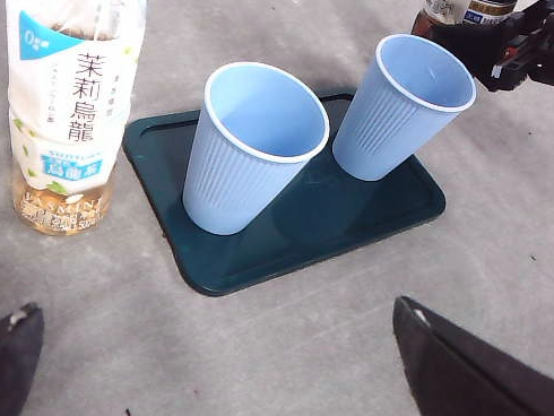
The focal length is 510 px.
Before approaching the bottle at pixel (74, 5), the arm must first move 6.5 centimeters to the left and 6.9 centimeters up.
The left/right gap between the gripper fingers and the tray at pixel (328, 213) measures 9.2 centimeters to the right.
The axial distance from the jaws to the tray is 30.1 centimeters.
The remaining forward travel before the fingers are even with the bottle at pixel (74, 5) is 13.4 centimeters.
